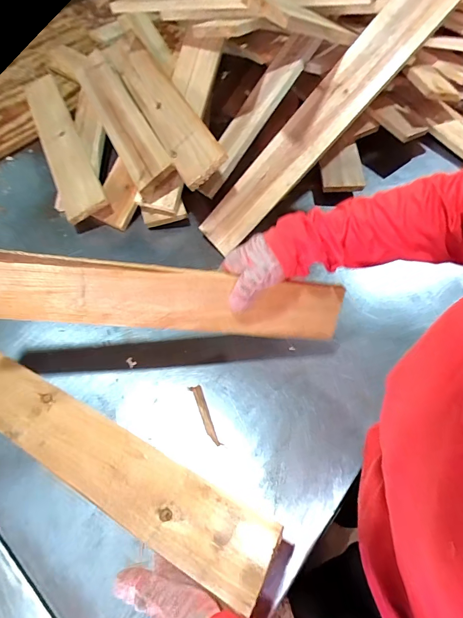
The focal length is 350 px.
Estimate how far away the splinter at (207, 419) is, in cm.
48.8
